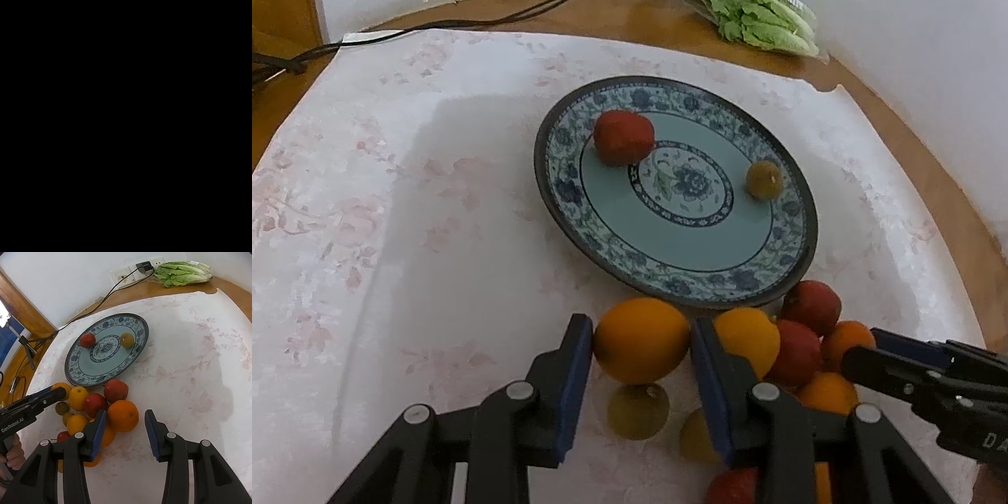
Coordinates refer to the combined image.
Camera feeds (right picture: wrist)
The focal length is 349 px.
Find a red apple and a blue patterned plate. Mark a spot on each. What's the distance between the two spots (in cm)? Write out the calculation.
Red apple: pixel (623, 136), depth ≈ 18.0 cm
Blue patterned plate: pixel (789, 257), depth ≈ 18.7 cm
Gap across the image ≈ 11.5 cm
Depth gap = 18.7 − 18.0 = 0.7 cm
Distance = √(gap across the image² + depth gap²) = √(11.5² + 0.7²) = 11.5 cm
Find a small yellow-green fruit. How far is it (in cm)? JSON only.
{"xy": [764, 180], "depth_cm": 20.2}
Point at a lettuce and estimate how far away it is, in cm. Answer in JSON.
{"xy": [759, 17], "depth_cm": 37.9}
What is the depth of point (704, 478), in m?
0.123
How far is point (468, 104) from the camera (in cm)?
20.5
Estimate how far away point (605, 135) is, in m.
0.180
